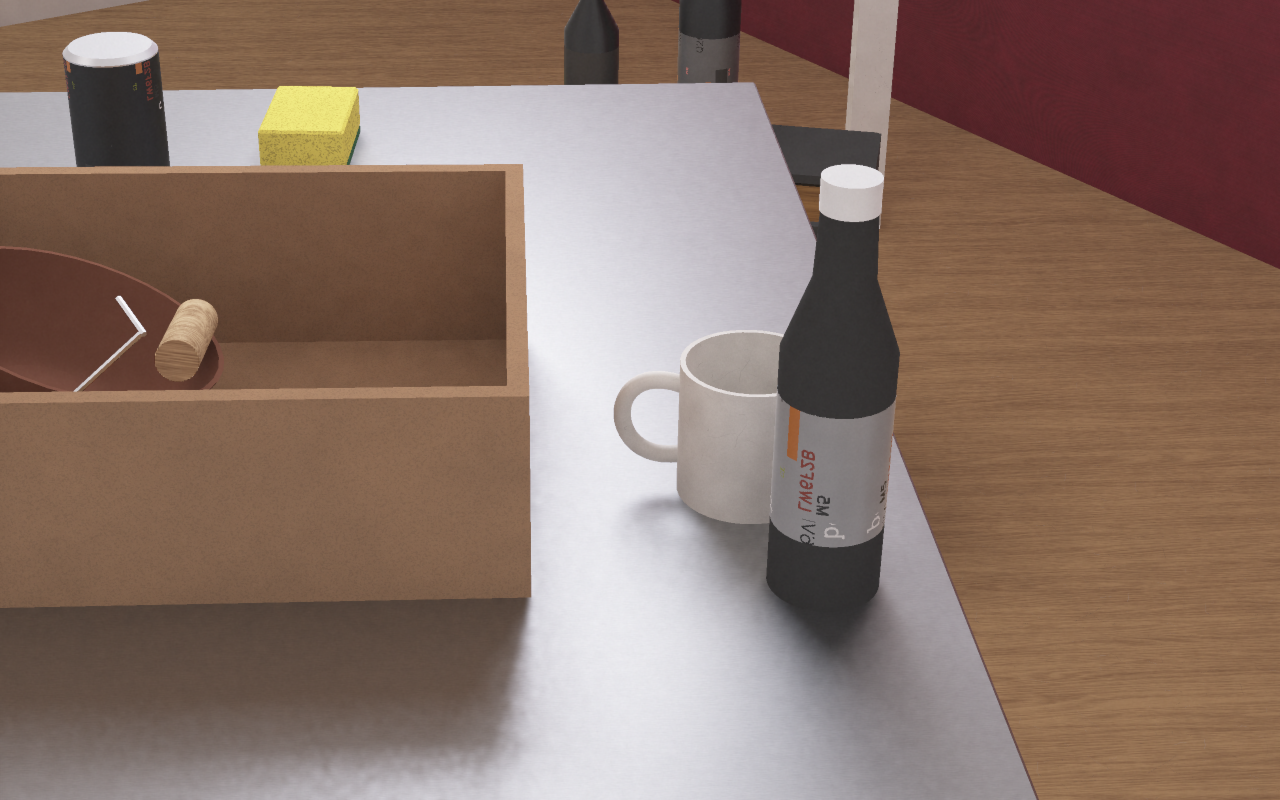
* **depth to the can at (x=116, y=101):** 1423 millimetres
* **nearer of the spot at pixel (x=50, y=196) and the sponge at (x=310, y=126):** the spot at pixel (x=50, y=196)
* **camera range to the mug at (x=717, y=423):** 1100 millimetres
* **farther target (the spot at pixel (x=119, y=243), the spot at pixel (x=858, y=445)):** the spot at pixel (x=119, y=243)
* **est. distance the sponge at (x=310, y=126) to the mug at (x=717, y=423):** 568 millimetres
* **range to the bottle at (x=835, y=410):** 995 millimetres
